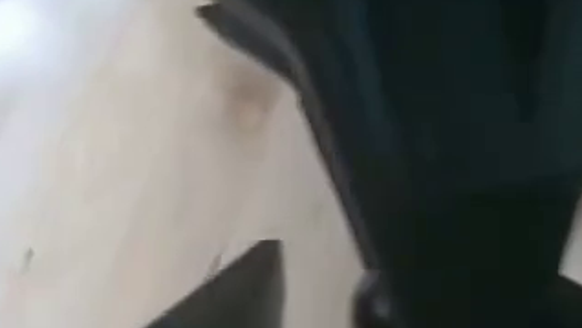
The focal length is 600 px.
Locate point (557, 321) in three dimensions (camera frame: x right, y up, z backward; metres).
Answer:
(0.035, -0.021, -0.075)

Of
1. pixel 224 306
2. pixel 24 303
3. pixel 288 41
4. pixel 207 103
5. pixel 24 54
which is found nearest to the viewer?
pixel 288 41

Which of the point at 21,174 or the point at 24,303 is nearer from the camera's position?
the point at 24,303

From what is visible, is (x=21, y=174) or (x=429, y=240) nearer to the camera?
(x=429, y=240)

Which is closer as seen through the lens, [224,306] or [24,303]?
[224,306]

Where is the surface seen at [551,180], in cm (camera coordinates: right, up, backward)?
(2.7, -0.2, -6.1)

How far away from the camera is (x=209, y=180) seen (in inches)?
10.35

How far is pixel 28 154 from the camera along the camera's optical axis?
0.960 ft

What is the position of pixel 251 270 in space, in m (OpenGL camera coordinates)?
(-0.006, -0.017, -0.093)

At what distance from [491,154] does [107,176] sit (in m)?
0.241

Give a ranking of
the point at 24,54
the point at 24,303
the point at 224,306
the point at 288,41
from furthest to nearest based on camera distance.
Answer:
the point at 24,54
the point at 24,303
the point at 224,306
the point at 288,41

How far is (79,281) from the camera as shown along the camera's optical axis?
254mm

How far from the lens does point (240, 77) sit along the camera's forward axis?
11.19 inches

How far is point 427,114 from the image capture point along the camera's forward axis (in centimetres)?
5.8

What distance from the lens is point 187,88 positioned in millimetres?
289

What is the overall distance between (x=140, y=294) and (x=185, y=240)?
0.028 meters

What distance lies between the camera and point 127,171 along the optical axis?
0.902 feet

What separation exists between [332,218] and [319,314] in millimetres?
39

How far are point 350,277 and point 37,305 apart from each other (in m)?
0.133

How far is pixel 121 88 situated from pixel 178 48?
0.034m

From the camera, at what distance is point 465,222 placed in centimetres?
6.3

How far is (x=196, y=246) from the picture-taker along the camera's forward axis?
249 mm

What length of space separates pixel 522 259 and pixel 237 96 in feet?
0.737
